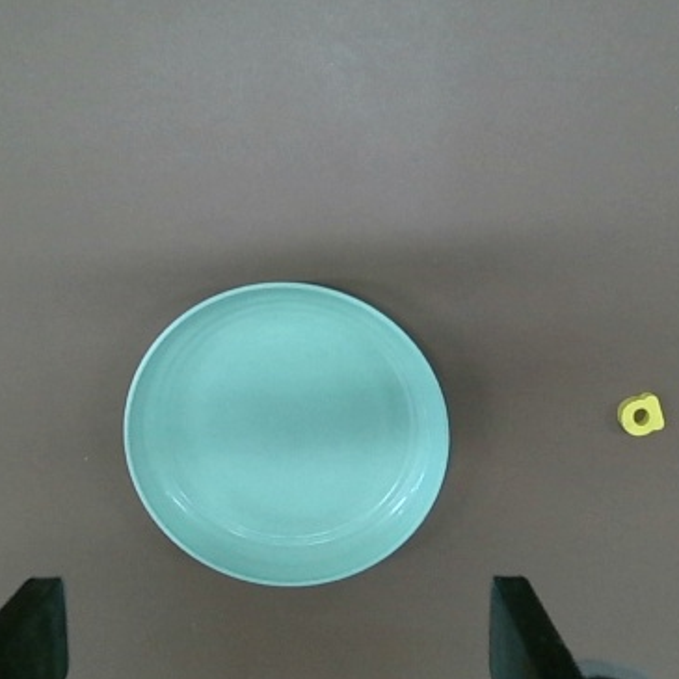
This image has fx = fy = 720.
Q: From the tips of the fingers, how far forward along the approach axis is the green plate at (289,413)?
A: Approx. 29.1 cm.
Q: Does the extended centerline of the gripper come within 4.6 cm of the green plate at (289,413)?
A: Yes.
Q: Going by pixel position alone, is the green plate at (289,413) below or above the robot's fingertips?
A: Above.
